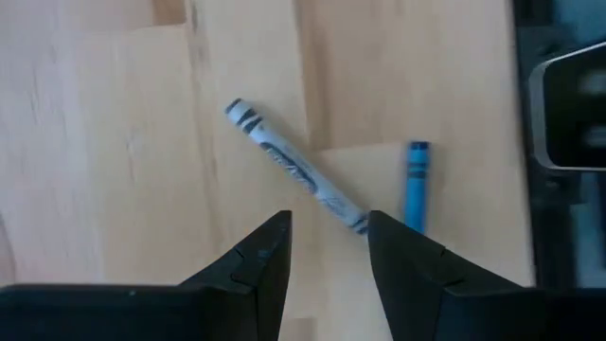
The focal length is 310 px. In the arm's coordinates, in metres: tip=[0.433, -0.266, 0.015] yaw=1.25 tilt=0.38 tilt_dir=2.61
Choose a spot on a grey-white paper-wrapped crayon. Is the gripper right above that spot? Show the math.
Grey-white paper-wrapped crayon: pixel (295, 166)
Where the gripper would land: (325, 219)
Offset right in the image ≈ -0.013 m
Offset up in the image ≈ 0.022 m
Image right, in the arm's axes = (cos(yaw), sin(yaw)) = (cos(1.25), sin(1.25)) = (0.315, 0.949)
Image up, in the arm's axes = (-sin(yaw), cos(yaw)) = (-0.949, 0.315)
Move = offset right · image right + offset up · image up = -0.013 · (0.315, 0.949) + 0.022 · (-0.949, 0.315) = (-0.025, -0.005) m
Goal = tip + move = (0.433, -0.266) + (-0.025, -0.005) = (0.408, -0.271) m
Length of the move = √((-0.025)² + (-0.005)²) = 0.025 m
Lined up (within 0.02 m)? 0.025 ≥ 0.02, so no
